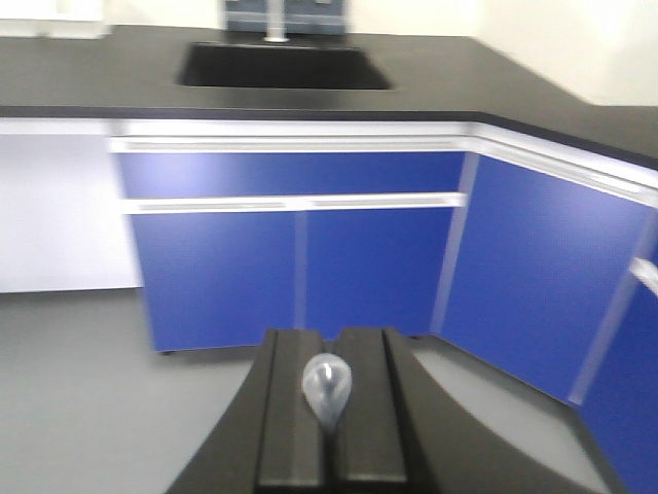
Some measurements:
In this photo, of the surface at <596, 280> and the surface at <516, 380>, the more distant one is the surface at <516, 380>.
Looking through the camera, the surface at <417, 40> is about 163.1 cm away.
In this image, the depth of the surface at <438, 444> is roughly 7.4 cm.
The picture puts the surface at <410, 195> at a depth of 118.8 cm.
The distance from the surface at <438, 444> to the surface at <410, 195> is 113.4 cm.
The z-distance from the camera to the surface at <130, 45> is 137.1 cm.
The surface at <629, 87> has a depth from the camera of 119.4 cm.
